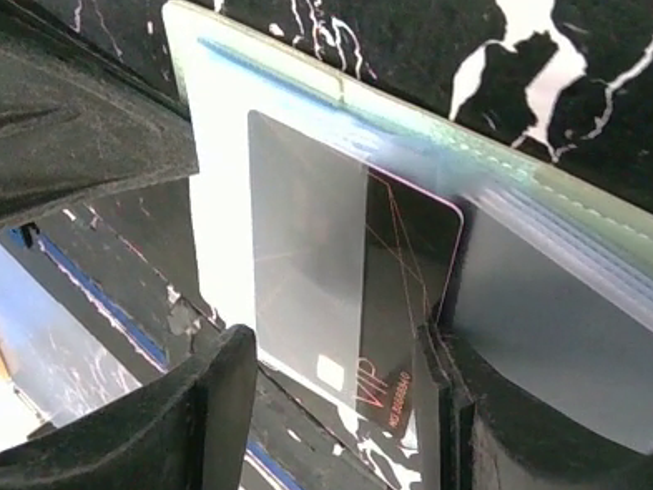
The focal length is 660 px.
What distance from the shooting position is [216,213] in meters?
0.185

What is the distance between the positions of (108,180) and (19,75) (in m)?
0.033

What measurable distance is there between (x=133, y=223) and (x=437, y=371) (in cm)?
17.2

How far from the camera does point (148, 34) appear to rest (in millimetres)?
179

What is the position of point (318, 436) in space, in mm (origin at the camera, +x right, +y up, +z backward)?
(-3, -73, -248)

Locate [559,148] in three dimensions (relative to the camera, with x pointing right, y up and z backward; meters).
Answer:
(0.040, 0.016, -0.110)

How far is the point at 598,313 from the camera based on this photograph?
0.115 m

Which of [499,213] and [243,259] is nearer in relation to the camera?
[499,213]

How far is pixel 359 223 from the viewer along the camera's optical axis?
5.76 inches

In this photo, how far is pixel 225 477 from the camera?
115 millimetres

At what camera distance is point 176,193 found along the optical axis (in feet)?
0.712

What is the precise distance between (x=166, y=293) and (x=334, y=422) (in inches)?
3.75

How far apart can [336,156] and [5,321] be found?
527 mm

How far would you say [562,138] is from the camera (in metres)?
0.108

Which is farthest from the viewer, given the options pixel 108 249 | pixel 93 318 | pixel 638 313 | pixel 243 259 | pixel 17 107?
pixel 93 318

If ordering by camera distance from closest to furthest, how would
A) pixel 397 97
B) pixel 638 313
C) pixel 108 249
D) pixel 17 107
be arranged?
1. pixel 638 313
2. pixel 397 97
3. pixel 17 107
4. pixel 108 249

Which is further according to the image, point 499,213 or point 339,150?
point 339,150

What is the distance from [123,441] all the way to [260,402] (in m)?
0.195

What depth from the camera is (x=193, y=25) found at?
0.158m

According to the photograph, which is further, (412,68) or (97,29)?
(97,29)

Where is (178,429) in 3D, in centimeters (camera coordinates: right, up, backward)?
(-2.0, -2.5, -9.0)

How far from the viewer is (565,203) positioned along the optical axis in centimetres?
11.2

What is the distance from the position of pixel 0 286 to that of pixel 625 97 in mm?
507
